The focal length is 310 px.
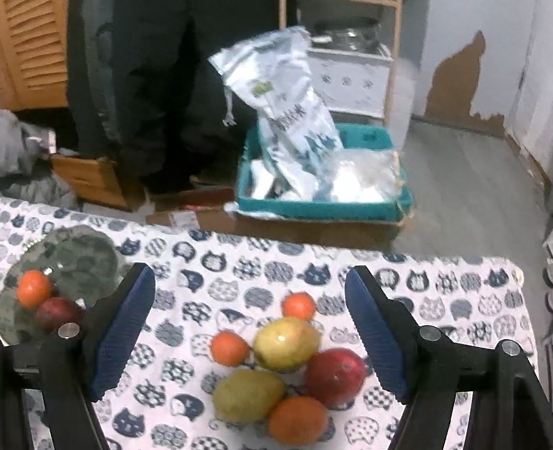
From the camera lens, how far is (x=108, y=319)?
0.08 metres

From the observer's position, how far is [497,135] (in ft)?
4.81

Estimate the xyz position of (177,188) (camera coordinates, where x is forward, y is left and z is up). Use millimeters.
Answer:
(955, 318, 113)

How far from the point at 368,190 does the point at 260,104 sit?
0.895 ft

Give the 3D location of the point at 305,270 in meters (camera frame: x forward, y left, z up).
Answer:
(0.447, -0.042, -0.066)

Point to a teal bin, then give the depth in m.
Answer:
[322,207], 0.578 m

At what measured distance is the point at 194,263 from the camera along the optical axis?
0.45m

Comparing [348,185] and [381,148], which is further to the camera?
[381,148]

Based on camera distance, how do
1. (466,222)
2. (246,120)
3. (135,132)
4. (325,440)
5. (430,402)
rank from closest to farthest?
(430,402)
(325,440)
(135,132)
(246,120)
(466,222)

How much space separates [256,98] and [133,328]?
0.52 m

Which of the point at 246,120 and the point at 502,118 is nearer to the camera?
the point at 246,120

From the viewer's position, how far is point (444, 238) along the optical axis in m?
0.99

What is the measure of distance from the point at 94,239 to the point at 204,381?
31.1 centimetres

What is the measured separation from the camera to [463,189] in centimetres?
116.0

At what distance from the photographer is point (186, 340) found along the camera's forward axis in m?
0.37

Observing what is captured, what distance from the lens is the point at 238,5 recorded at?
0.54 m

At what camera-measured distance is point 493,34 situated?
107.1 centimetres

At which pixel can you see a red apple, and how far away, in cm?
(336,378), 30.3 cm

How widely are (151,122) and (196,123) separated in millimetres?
117
